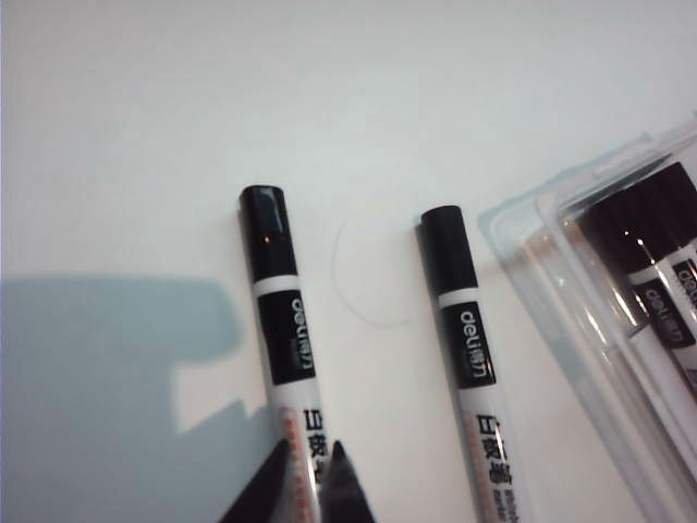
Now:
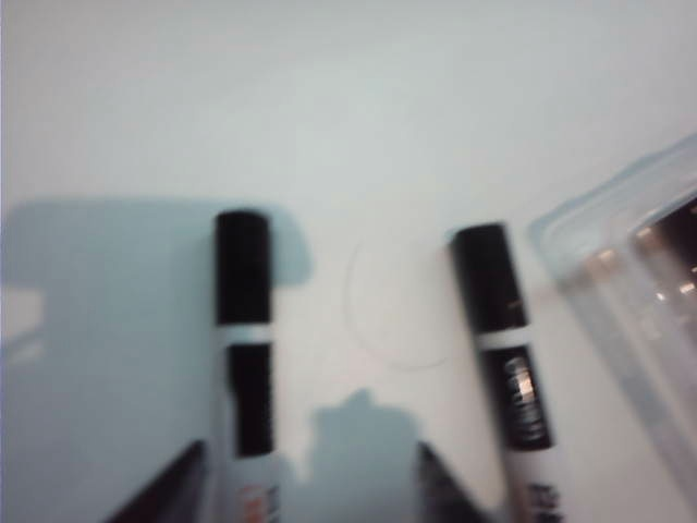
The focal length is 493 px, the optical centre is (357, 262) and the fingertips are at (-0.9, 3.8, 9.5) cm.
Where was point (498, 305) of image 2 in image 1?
[454, 270]
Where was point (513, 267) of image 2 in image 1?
[466, 241]
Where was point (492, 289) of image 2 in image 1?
[450, 257]
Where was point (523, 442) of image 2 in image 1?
[471, 379]
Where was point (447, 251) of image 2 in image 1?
[414, 231]
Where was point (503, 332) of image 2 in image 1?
[458, 291]
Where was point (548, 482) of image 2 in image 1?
[491, 412]
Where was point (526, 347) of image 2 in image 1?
[475, 302]
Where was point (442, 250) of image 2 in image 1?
[411, 230]
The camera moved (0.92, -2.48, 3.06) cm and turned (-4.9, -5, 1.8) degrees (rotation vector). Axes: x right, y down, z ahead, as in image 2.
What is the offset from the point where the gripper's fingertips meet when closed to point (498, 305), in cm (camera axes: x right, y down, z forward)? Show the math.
Same point in image 1: (454, 270)
Lens distortion: small
Corrected for the turn = (454, 270) rotated by (4.9, 5, -1.8) degrees = (499, 224)
Shift in y = 224 - 305 = -81 px
Pixels from centre = 224 - 262 = -38 px
Depth = (focal length * move down - pixels from centre * move ahead) / shift = (493 * (-2.48) - (-38) * 3.06) / (-81) = (-1222.64 - (-116.28)) / (-81) = -1106.36 / (-81) = 13.7 cm
Right of the camera = (x - centre x) * depth / focal length = (498 - 357) * 13.7 / 493 = 3.9 cm
Down from the camera = (y - centre y) * depth / focal length = (305 - 262) * 13.7 / 493 = 1.2 cm
Offset = (right, down, depth) - fingertips = (3.9, 1.2, 13.7) - (-0.9, 3.8, 9.5) = (4.8, -2.6, 4.2) cm
Would the fingertips close on that exact spot? no
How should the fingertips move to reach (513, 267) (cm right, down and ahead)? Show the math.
Same point in image 1: (466, 241)
Lens distortion: small
Corrected for the turn = (466, 241) rotated by (4.9, 5, -1.8) degrees = (512, 193)
Shift in y = 193 - 267 = -74 px
Pixels from centre = 193 - 262 = -69 px
Depth = (focal length * move down - pixels from centre * move ahead) / shift = (493 * (-2.48) - (-69) * 3.06) / (-74) = (-1222.64 - (-211.14)) / (-74) = -1011.5 / (-74) = 13.7 cm
Right of the camera = (x - centre x) * depth / focal length = (513 - 357) * 13.7 / 493 = 4.3 cm
Down from the camera = (y - centre y) * depth / focal length = (267 - 262) * 13.7 / 493 = 0.1 cm
Offset = (right, down, depth) - fingertips = (4.3, 0.1, 13.7) - (-0.9, 3.8, 9.5) = (5.2, -3.7, 4.2) cm
Would the fingertips close on that exact spot? no
